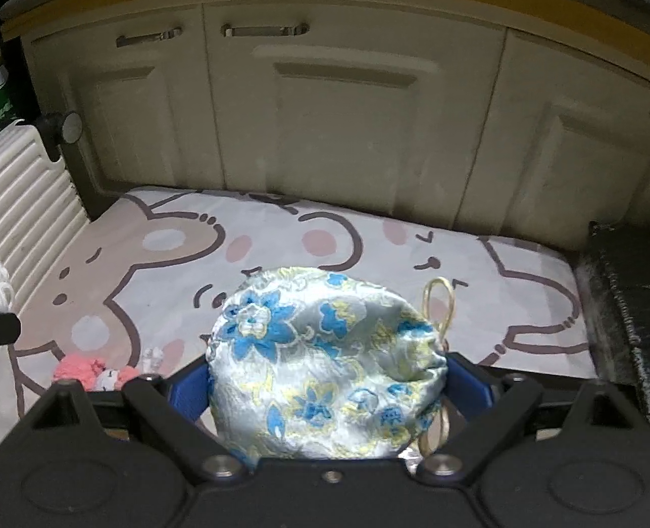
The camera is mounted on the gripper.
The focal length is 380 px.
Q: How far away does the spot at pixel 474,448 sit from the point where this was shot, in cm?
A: 5.9 cm from the camera.
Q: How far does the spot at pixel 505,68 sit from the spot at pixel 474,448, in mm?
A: Straight line: 497 mm.
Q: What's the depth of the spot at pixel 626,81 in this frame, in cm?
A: It's about 36.3 cm away.
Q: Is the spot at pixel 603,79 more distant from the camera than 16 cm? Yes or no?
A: yes
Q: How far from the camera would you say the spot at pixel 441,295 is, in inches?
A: 18.8 in from the camera.
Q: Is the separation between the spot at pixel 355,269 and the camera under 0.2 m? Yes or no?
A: no
